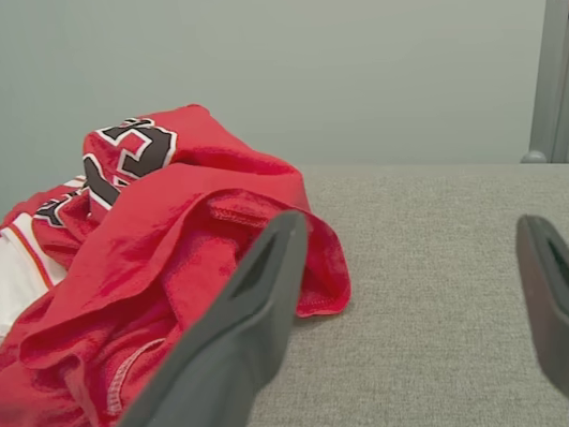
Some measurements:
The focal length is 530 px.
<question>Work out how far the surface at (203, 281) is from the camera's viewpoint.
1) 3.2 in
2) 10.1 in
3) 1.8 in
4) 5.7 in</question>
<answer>2)</answer>
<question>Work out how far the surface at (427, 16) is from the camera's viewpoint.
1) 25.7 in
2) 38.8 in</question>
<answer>1)</answer>
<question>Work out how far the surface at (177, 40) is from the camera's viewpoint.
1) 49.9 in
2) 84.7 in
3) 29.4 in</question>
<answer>3)</answer>
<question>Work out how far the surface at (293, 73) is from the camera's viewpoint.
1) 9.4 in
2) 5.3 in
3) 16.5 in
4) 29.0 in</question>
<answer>4)</answer>
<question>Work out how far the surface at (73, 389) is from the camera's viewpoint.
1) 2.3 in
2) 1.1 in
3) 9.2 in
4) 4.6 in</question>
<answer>3)</answer>
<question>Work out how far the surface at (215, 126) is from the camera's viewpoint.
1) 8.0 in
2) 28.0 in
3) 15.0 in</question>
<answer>3)</answer>
